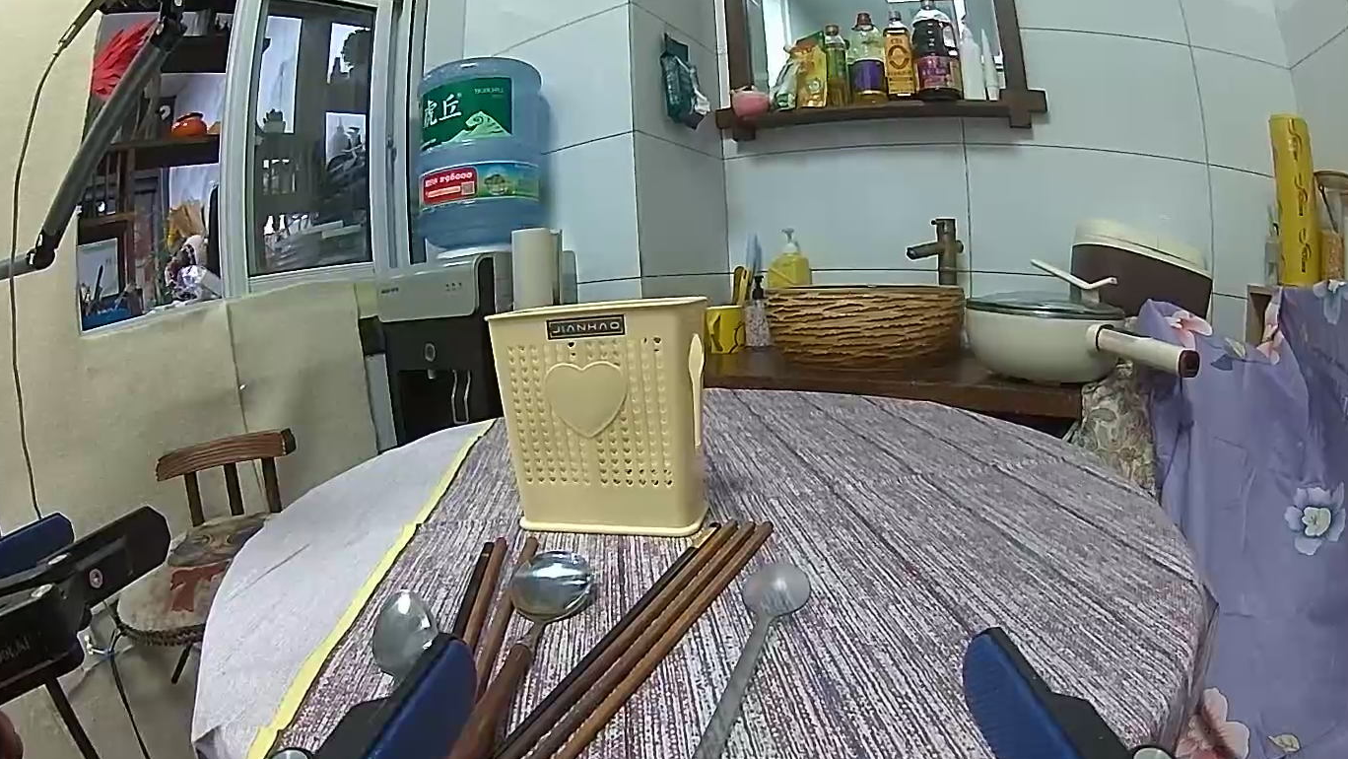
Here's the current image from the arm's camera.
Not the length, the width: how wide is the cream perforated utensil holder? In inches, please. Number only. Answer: 5.3
